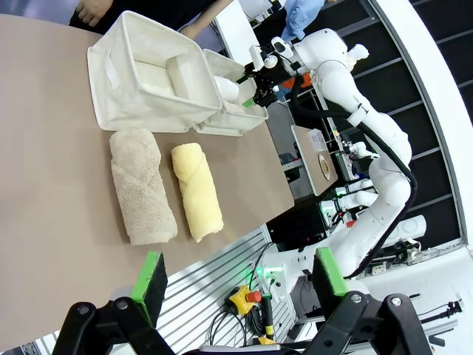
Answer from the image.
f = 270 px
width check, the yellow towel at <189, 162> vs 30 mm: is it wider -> Yes.
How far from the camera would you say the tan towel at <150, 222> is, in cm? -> Roughly 42.2 cm.
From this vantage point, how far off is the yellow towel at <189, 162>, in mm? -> Roughly 586 mm.
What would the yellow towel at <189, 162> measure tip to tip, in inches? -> Roughly 8.0 in.
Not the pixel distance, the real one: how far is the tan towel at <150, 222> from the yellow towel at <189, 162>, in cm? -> Roughly 20.1 cm.
